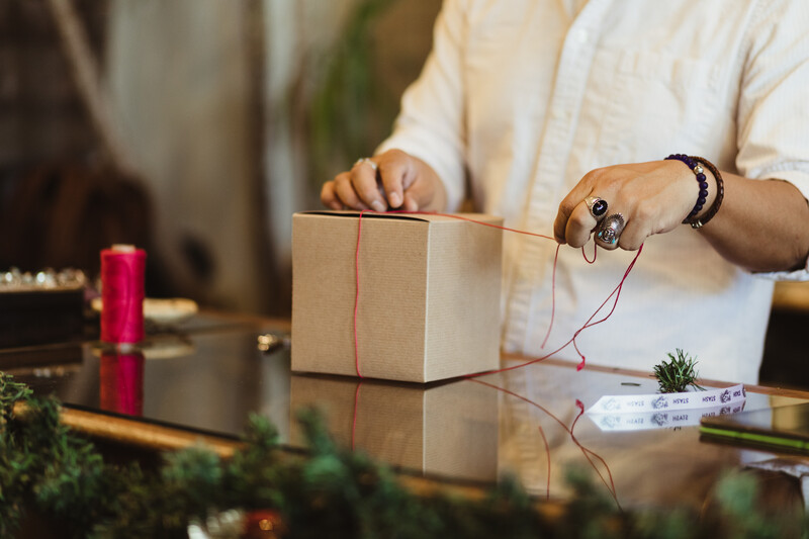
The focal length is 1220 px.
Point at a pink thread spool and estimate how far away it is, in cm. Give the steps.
Pixel: (122, 294)
Edges: (121, 343), (122, 245)
Size in the image = sqrt((122 - 121)^2 + (343 - 245)^2) = 98 px
True size ≈ 10.1 cm
Distance from the camera = focal length * true size / size in the image = 1220 * 10.1 / 98 = 125.7 cm
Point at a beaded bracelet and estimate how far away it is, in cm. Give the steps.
Pixel: (703, 188)
Edges: (697, 157), (706, 221)
Size in the image = sqrt((706 - 697)^2 + (221 - 157)^2) = 65 px
True size ≈ 5.7 cm
Distance from the camera = focal length * true size / size in the image = 1220 * 5.7 / 65 = 107.0 cm
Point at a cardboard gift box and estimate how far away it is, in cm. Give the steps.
Pixel: (395, 294)
Edges: (292, 288), (499, 300)
Size in the image = sqrt((499 - 292)^2 + (300 - 288)^2) = 207 px
True size ≈ 18.2 cm
Distance from the camera = focal length * true size / size in the image = 1220 * 18.2 / 207 = 107.3 cm
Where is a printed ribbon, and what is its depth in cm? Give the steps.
Pixel: (670, 401)
Edges: (588, 410), (745, 395)
Size in the image = sqrt((745 - 588)^2 + (410 - 395)^2) = 158 px
True size ≈ 12.7 cm
Distance from the camera = focal length * true size / size in the image = 1220 * 12.7 / 158 = 98.1 cm
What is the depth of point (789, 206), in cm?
112.5
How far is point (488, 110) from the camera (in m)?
1.39
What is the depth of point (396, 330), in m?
1.06
